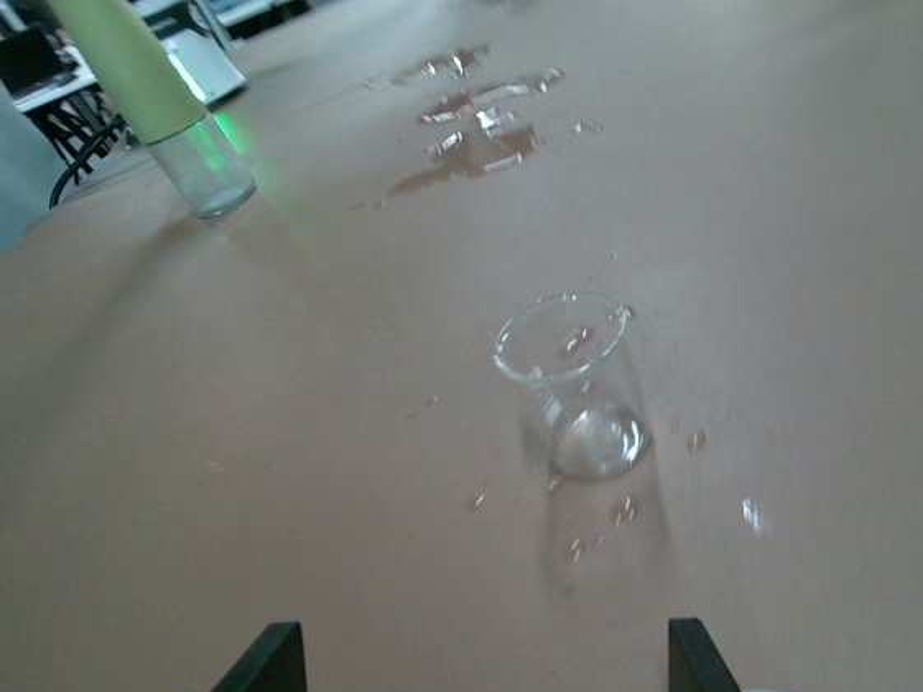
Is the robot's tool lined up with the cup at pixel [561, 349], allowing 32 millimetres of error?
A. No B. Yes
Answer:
A
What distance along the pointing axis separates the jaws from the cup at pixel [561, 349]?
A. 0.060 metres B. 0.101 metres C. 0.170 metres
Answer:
C
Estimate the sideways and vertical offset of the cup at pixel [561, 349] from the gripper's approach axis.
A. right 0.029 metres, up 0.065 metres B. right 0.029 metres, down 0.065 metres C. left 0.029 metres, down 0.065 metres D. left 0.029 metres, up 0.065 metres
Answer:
A
